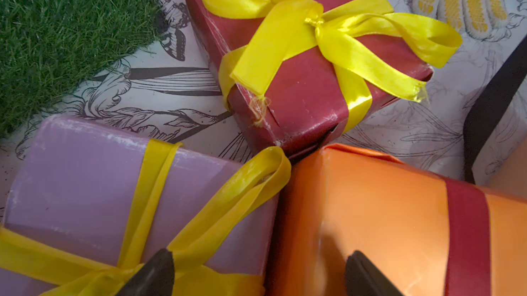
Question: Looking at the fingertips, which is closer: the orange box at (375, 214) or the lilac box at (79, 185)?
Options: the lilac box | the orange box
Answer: the orange box

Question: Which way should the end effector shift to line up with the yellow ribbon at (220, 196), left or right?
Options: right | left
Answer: left

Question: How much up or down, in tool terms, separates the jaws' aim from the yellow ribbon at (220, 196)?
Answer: Up: 0.4 cm

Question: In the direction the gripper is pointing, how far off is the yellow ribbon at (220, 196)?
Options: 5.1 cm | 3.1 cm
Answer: 3.1 cm

